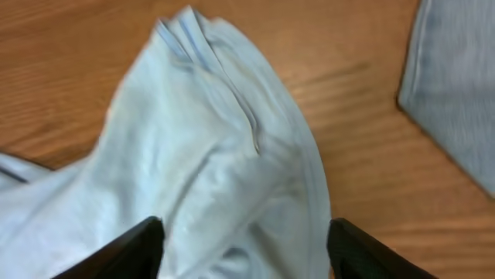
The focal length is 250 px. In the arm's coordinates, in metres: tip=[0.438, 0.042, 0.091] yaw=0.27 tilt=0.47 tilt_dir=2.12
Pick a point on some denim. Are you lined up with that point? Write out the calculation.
Denim: at (447, 90)
Going straight down, the gripper lands at: (263, 187)
Error right in the image ≈ 0.123 m
Error up in the image ≈ 0.069 m
Image right, in the arm's axes = (cos(yaw), sin(yaw)) = (cos(0.27), sin(0.27)) = (0.964, 0.267)
Image up, in the arm's axes = (-sin(yaw), cos(yaw)) = (-0.267, 0.964)
Move = error right × image right + error up × image up = 0.123 × (0.964, 0.267) + 0.069 × (-0.267, 0.964) = (0.100, 0.099) m
Target = tip + move = (0.438, 0.042) + (0.100, 0.099) = (0.538, 0.141) m
Length of the move = √(0.100² + 0.099²) = 0.141 m
Lined up (within 0.02 m)? 0.141 ≥ 0.02, so no
